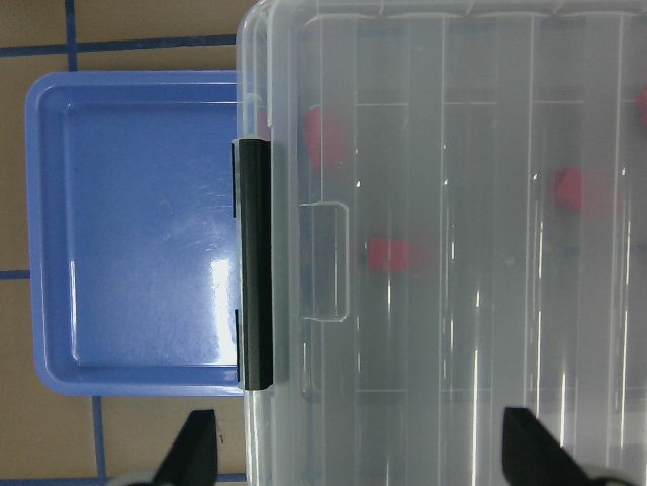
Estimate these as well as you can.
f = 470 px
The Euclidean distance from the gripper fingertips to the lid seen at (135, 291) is 413 mm.
